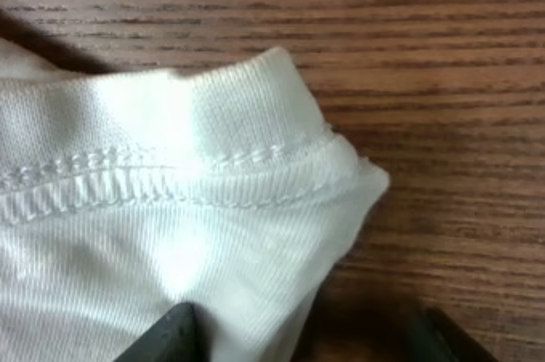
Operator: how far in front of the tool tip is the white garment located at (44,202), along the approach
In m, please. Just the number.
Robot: 0.013
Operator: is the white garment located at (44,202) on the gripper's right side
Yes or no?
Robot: no
